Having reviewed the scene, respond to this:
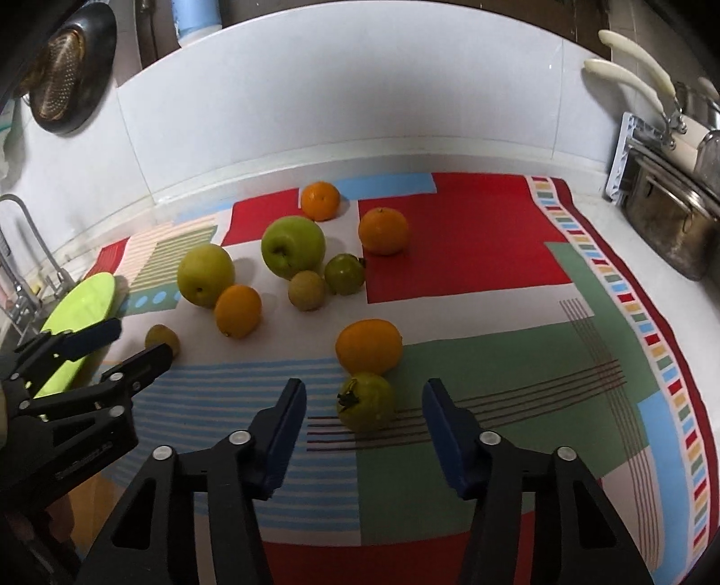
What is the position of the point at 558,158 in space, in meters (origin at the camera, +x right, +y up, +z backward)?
(0.283, 0.220, -0.286)

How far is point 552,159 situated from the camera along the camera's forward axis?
0.935 feet

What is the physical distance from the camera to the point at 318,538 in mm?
95

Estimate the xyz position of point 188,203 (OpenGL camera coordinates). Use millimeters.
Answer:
(-240, 146, -304)

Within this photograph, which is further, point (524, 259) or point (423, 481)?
point (524, 259)

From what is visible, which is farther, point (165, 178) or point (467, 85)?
point (165, 178)

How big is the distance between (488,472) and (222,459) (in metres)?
0.07

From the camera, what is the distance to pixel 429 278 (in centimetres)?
20.3

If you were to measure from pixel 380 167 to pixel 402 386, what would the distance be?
25.9 centimetres

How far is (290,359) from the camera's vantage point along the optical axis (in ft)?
0.54

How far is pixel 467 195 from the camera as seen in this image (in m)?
0.27

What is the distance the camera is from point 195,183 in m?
0.30

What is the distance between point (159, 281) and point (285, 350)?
0.19m

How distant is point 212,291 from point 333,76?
258mm

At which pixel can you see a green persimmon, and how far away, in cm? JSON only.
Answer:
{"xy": [366, 401], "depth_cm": 11.8}

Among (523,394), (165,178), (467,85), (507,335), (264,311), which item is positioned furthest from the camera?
(165,178)

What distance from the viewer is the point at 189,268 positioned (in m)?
0.18

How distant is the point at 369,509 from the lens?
4.12 inches
